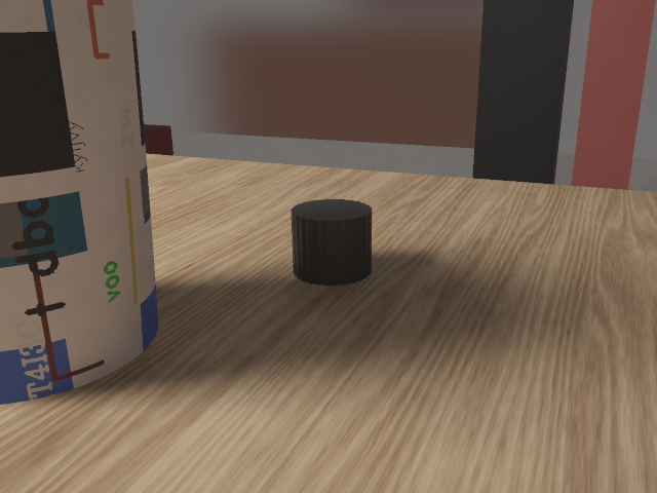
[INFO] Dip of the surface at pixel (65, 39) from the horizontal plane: 89°
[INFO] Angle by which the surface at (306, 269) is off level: 90°
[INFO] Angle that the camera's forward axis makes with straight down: 71°
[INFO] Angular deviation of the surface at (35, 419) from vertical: 90°
